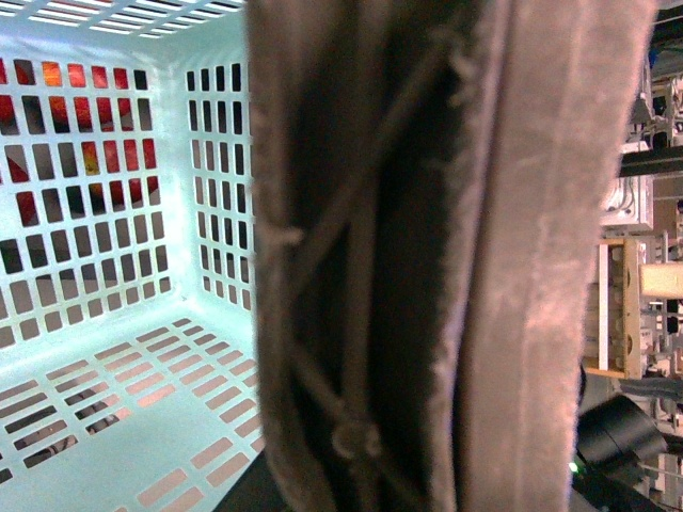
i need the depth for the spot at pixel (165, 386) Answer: The distance between the lens and the spot at pixel (165, 386) is 28.2 centimeters.
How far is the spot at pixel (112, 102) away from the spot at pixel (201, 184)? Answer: Measured in 3D, the distance from the spot at pixel (112, 102) to the spot at pixel (201, 184) is 7.8 centimeters.
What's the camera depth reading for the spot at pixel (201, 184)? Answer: The range from the camera to the spot at pixel (201, 184) is 32.3 centimeters.
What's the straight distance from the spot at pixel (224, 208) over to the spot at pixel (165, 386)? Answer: Measured in 3D, the distance from the spot at pixel (224, 208) to the spot at pixel (165, 386) is 13.1 centimeters.
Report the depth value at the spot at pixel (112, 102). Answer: The spot at pixel (112, 102) has a depth from the camera of 27.4 centimeters.
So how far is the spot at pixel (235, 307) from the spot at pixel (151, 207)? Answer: The actual distance between the spot at pixel (235, 307) and the spot at pixel (151, 207) is close to 9.9 centimeters.
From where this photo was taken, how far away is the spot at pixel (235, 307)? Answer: The scene depth at the spot at pixel (235, 307) is 34.3 centimeters.
